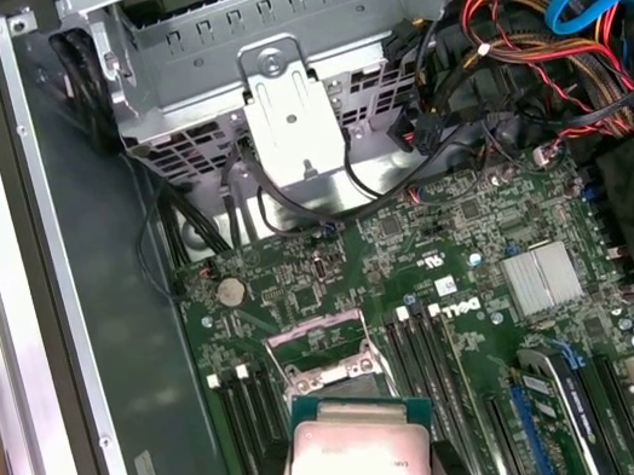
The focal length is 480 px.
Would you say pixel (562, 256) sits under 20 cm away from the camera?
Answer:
no
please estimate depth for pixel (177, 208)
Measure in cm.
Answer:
About 36.5 cm.
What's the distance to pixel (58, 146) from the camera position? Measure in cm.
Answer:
Looks like 24.3 cm.
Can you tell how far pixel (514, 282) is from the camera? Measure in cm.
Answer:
That's 33.0 cm.
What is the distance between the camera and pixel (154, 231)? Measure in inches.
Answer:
13.9 in.
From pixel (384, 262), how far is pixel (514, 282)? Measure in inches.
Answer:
Straight line: 3.6 in.
